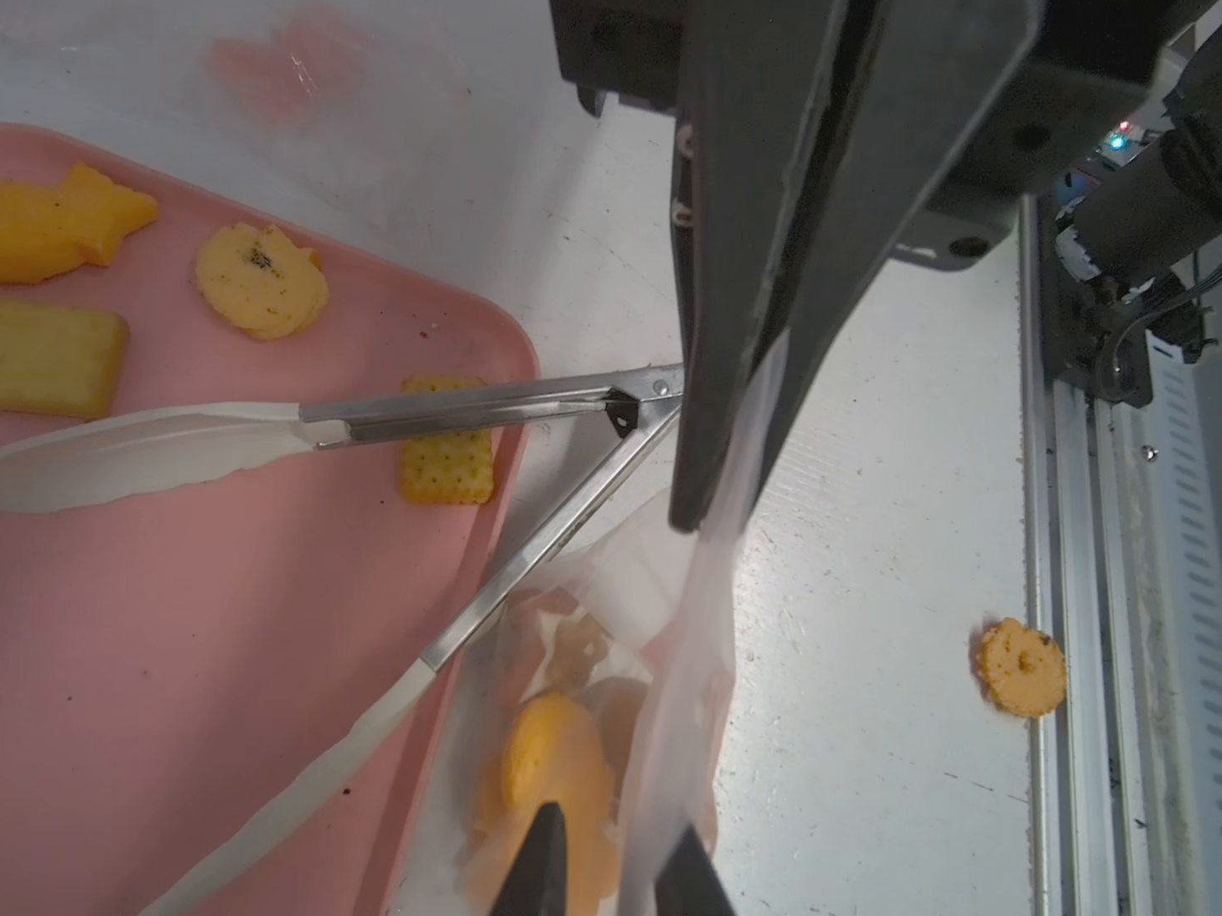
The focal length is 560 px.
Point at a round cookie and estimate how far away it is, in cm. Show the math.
Position in the image: (259, 283)
Endpoints: (232, 327), (288, 237)
Size in pixels = √((288 - 232)² + (327 - 237)²) = 106 px
True size ≈ 4.1 cm
Distance from the camera = focal length · true size / size in pixels = 560 · 4.1 / 106 = 21.7 cm
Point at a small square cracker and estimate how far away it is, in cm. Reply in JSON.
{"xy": [447, 475], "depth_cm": 20.6}
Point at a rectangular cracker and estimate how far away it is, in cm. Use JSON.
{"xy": [5, 354], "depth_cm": 18.3}
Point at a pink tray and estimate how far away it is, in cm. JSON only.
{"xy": [83, 698], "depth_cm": 16.7}
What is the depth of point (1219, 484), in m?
0.333
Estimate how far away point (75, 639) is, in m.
0.171
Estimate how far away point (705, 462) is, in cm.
9.5
